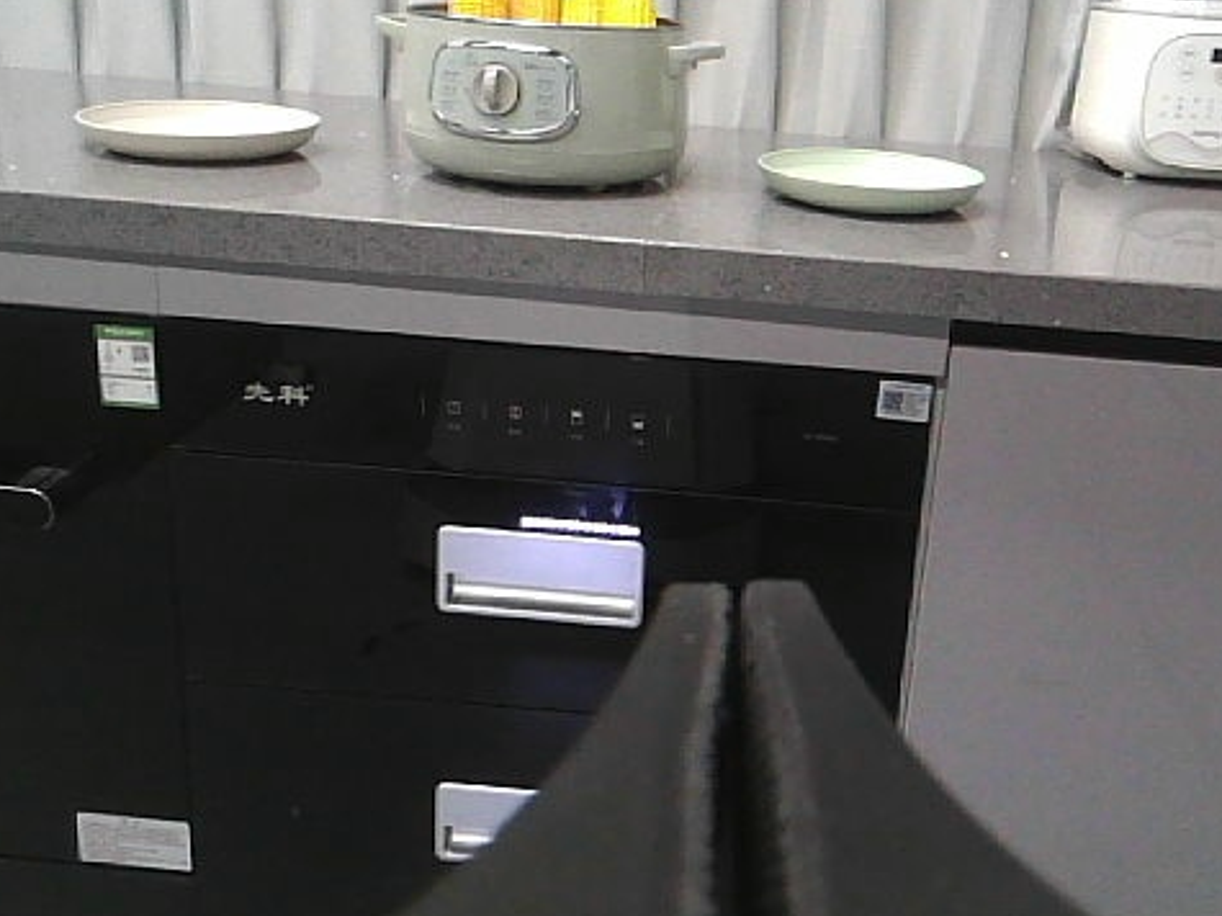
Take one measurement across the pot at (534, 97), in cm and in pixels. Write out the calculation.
Actual size ≈ 23.8 cm
Edges: (400, 90), (686, 106)
Apparent size = √((686 − 400)² + (106 − 90)²) = 286 px
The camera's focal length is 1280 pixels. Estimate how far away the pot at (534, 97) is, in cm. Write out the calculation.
Distance = focal length × actual size ÷ apparent size = 1280 × 23.8 ÷ 286 = 106.5 cm
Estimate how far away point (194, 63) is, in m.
1.567
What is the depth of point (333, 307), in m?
0.968
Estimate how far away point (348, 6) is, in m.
1.531
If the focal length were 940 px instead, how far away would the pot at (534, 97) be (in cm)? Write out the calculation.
Distance = focal length × actual size ÷ apparent size = 940 × 23.8 ÷ 286 = 78.2 cm
